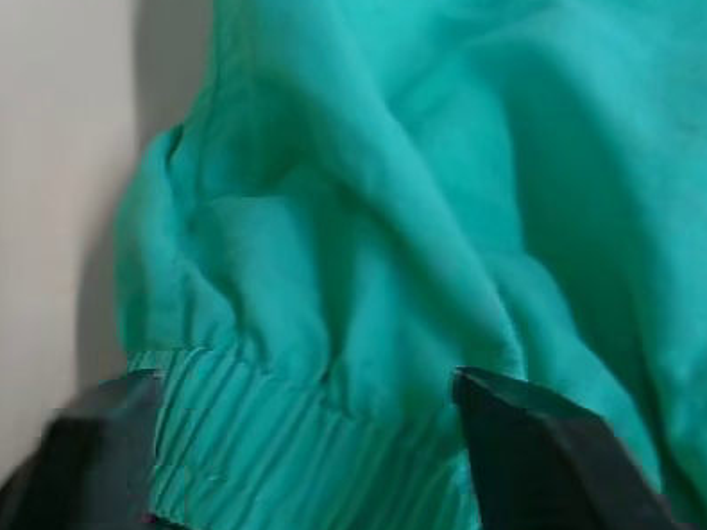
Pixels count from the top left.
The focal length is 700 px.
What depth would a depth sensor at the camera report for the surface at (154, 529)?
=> 0.096 metres
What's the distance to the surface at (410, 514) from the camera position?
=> 0.100 metres
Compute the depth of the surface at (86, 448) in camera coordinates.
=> 0.068 metres
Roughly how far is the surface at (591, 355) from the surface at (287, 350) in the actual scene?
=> 0.050 metres
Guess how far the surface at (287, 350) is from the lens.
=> 0.108 metres
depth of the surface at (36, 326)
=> 0.124 metres
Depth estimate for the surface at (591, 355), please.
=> 0.118 metres
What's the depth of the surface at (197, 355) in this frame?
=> 0.107 metres
